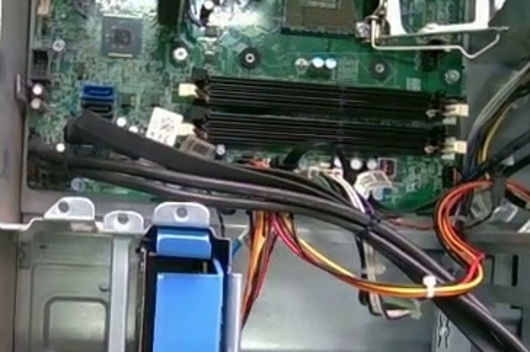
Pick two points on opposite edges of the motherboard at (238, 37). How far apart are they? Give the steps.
Actual size ≈ 23.3 cm
Opposite edges: (31, 27), (450, 49)
Size in pixels = √((450 - 31)² + (49 - 27)²) = 420 px
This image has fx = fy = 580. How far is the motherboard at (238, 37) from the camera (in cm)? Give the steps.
Distance = focal length · actual size / size in pixels = 580 · 23.3 / 420 = 32.2 cm
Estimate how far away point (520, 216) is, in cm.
32.4
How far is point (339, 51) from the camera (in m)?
0.33
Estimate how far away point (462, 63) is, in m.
0.34
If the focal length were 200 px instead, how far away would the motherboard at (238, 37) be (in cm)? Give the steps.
Distance = focal length · actual size / size in pixels = 200 · 23.3 / 420 = 11.1 cm
